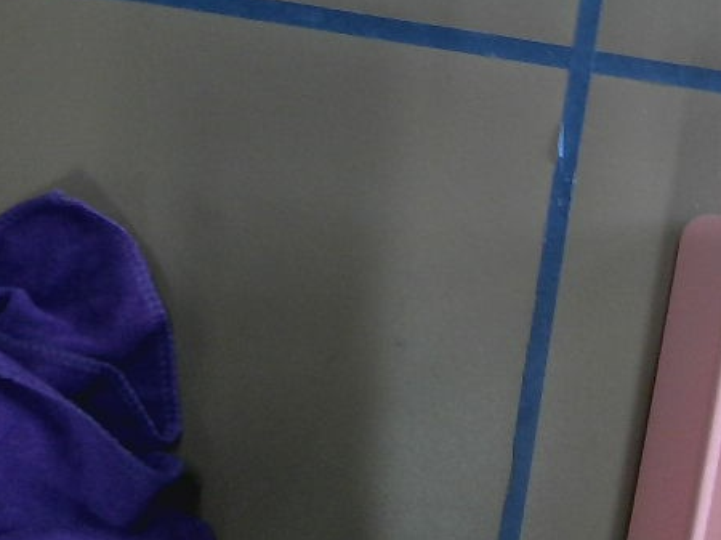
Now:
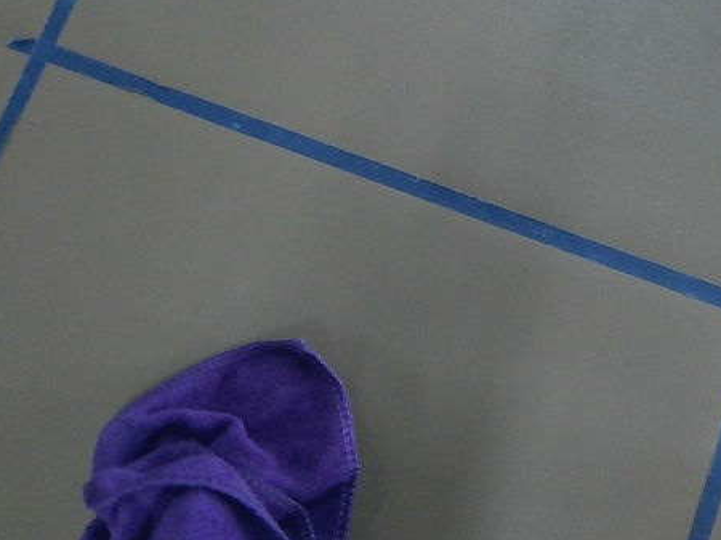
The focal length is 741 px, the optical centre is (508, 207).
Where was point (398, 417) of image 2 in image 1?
[198, 253]
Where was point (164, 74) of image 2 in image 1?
out of view
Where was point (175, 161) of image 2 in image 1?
out of view
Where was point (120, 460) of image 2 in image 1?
out of view
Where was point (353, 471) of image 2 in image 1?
[159, 318]
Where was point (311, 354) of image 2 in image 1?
[77, 205]
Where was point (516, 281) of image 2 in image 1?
[294, 79]
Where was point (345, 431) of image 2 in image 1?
[139, 279]
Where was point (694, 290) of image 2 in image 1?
[495, 50]
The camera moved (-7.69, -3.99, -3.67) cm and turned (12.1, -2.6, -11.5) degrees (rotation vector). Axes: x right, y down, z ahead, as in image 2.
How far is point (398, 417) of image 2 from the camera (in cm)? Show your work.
In image 1: (198, 253)
Lens distortion: small
With the camera's turn undone = (198, 253) rotated by (-12.1, 2.6, 11.5) degrees = (210, 350)
Parallax in x = 210 - 398 = -188 px
Pixels from centre = 210 - 508 = -298 px
Depth = (focal length * move right - pixels from centre * move ahead) / parallax = (741 * (-7.69) - (-298) * (-3.67)) / (-188) = (-5698.29 - 1093.66) / (-188) = -6791.95 / (-188) = 36.1 cm
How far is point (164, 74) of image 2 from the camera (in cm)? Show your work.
In image 1: out of view, so can't triangulate
Depth ≈ 38.8 cm
